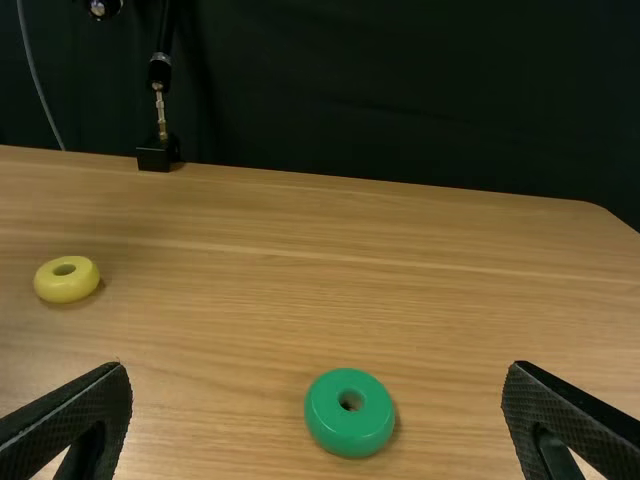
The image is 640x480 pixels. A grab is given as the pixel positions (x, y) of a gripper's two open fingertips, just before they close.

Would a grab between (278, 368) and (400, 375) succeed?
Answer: No

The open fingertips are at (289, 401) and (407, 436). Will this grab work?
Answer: Yes

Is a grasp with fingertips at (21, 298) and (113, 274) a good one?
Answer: Yes

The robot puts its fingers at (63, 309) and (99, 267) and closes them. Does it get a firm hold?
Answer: Yes

